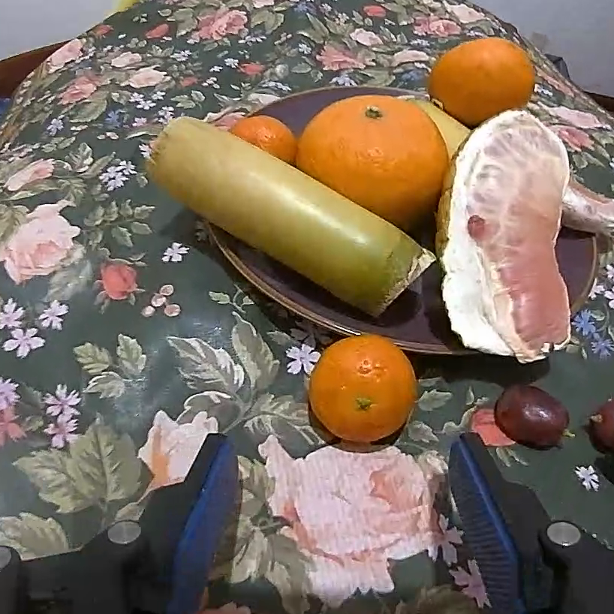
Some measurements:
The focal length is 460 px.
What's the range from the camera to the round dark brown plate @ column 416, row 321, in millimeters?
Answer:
roughly 171 millimeters
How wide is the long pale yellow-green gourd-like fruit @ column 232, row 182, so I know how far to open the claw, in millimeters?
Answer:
roughly 31 millimeters
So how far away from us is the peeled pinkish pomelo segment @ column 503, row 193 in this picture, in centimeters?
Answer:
roughly 16.4 centimeters
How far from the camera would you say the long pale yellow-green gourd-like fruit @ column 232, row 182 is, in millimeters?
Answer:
roughly 155 millimeters
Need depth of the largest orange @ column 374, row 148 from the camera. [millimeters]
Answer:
roughly 167 millimeters
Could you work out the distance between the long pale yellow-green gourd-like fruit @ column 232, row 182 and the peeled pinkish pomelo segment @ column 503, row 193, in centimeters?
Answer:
roughly 10.1 centimeters
